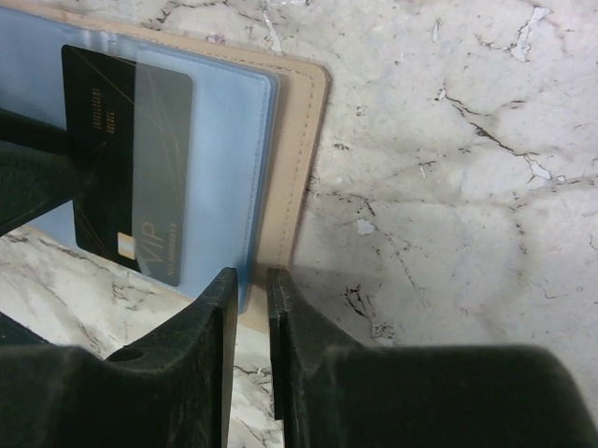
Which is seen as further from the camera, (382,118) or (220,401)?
(382,118)

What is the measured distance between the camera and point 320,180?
0.439 ft

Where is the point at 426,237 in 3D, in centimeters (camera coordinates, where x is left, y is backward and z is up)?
(-3.9, -12.8, -0.4)

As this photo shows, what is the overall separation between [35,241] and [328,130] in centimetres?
17.4

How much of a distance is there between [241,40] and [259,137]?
1.20 inches

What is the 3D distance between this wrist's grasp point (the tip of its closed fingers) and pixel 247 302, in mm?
18

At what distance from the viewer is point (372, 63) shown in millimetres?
115

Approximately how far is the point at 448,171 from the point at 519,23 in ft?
0.129

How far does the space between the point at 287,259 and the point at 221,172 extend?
39 mm

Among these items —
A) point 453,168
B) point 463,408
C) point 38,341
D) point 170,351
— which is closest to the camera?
point 463,408

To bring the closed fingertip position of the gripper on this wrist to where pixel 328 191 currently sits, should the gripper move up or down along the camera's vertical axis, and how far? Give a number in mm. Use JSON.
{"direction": "up", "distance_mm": 30}

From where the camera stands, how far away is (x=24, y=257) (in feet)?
0.704

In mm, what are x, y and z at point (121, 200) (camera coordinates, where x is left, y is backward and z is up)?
(70, -155, 9)

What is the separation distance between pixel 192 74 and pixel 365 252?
0.082m

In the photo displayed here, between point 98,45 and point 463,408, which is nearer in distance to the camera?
point 463,408

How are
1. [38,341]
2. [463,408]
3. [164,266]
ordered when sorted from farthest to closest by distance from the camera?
1. [38,341]
2. [164,266]
3. [463,408]

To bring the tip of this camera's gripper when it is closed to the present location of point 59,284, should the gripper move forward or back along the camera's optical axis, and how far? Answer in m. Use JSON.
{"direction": "forward", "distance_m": 0.063}

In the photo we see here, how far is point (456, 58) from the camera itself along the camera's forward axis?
0.108m

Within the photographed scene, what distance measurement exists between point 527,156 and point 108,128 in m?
0.135

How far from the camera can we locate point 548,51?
101 millimetres

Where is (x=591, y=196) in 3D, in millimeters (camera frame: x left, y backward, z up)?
(-75, -109, 7)

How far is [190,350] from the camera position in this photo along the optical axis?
0.238 feet

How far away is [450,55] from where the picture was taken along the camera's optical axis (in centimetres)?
10.8

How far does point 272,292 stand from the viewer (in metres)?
0.118

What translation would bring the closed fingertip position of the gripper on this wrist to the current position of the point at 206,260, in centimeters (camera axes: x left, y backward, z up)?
(2.0, -0.8, 0.5)

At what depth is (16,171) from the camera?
0.122m
